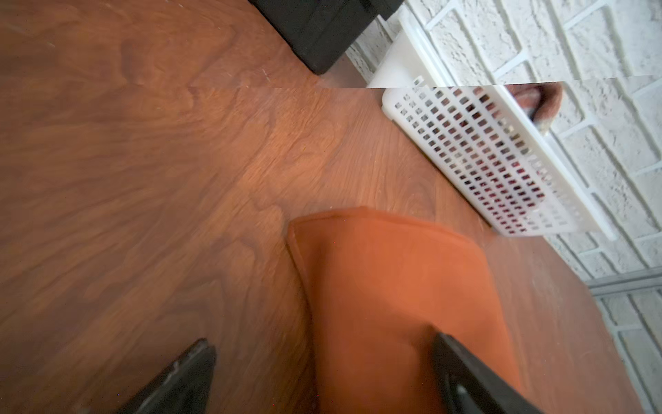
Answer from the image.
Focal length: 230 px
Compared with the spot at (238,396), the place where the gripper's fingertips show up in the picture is higher.
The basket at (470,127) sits 28.8 cm from the gripper's fingertips.
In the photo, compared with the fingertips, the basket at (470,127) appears higher.
